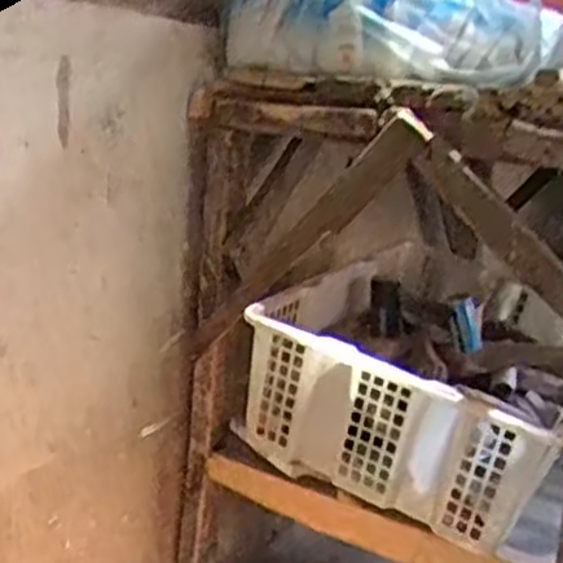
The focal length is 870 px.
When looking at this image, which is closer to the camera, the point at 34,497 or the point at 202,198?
the point at 34,497

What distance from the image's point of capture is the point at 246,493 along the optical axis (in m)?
1.067

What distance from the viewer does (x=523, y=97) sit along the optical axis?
2.559 ft

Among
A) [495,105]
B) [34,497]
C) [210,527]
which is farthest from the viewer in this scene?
[210,527]

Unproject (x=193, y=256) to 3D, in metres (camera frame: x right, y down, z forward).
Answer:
(-0.106, -0.029, 1.038)

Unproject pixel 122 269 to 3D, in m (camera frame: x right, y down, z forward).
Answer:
(-0.176, -0.013, 0.948)

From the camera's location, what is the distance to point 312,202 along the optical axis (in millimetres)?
1012

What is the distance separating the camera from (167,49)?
935mm

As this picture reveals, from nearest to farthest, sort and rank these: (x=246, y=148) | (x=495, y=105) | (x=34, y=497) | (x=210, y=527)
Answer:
(x=495, y=105) → (x=34, y=497) → (x=246, y=148) → (x=210, y=527)

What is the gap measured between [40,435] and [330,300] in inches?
17.16

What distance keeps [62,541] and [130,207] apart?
1.235ft

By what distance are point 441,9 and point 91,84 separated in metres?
0.352

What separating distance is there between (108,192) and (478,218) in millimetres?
376

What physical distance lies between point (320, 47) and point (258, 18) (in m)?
0.091

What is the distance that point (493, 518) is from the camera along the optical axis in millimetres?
872

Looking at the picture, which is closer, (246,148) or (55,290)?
(55,290)

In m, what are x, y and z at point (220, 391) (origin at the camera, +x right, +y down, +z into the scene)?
(-0.075, 0.135, 1.055)

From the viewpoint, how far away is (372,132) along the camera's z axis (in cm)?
86.9

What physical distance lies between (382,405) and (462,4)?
399mm

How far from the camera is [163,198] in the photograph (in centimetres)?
100.1

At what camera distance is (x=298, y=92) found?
3.023ft

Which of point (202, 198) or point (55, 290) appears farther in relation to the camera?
point (202, 198)

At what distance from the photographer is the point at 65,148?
84.7 cm
